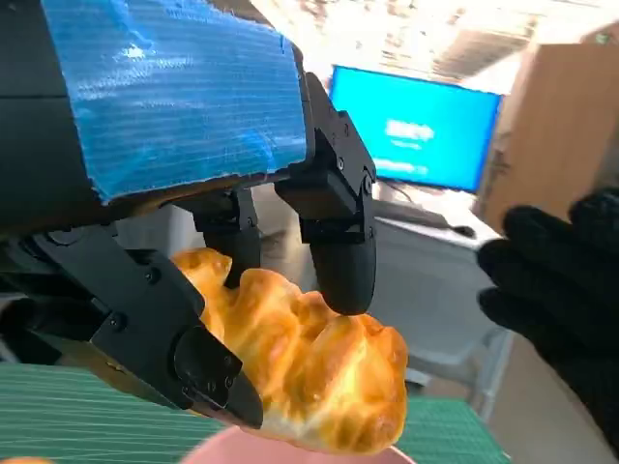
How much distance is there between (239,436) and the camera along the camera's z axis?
267mm

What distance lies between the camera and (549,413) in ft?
5.480

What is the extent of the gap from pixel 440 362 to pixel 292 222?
2.559 m

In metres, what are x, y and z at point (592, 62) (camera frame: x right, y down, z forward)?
(2.154, -1.304, 2.848)

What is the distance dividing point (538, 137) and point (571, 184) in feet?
1.786

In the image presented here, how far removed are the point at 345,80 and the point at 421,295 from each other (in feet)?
2.306

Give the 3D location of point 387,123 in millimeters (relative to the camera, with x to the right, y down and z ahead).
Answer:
(263, -369, 1260)

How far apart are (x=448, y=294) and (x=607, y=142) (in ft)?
8.055

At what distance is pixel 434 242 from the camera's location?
100.3 centimetres

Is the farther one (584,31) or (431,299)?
(584,31)

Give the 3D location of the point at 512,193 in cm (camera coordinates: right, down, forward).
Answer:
(188.5, -37.4, 348.6)

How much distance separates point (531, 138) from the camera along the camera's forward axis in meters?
3.251

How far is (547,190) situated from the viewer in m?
3.032

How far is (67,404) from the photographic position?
0.371 metres

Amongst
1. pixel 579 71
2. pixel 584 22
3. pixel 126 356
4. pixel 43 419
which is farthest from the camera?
pixel 584 22

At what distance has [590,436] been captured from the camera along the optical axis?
5.160 ft

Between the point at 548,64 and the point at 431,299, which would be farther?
the point at 548,64

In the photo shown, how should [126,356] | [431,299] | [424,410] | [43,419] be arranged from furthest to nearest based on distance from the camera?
[431,299]
[424,410]
[43,419]
[126,356]

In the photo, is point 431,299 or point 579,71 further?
point 579,71

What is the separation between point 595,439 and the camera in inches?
61.61

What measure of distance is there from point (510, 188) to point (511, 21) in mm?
2119

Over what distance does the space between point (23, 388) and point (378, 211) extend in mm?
1059

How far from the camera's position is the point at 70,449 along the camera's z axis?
32.6cm
